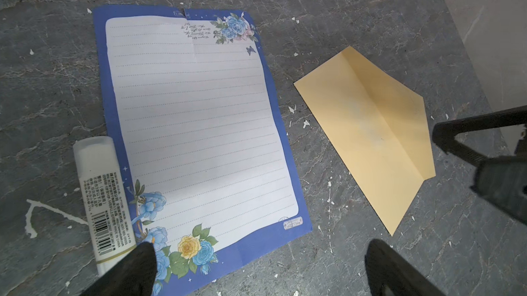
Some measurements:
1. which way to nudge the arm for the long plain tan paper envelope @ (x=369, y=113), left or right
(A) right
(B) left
A
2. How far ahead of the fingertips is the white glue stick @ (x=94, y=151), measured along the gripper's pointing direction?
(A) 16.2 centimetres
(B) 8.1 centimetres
B
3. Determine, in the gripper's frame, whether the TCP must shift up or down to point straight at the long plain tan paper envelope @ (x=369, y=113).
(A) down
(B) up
A
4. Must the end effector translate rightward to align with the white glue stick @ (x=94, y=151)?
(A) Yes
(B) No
B
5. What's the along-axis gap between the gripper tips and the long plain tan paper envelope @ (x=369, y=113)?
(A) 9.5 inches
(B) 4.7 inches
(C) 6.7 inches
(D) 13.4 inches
A
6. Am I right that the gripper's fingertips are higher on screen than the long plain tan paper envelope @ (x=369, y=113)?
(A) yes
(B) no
B
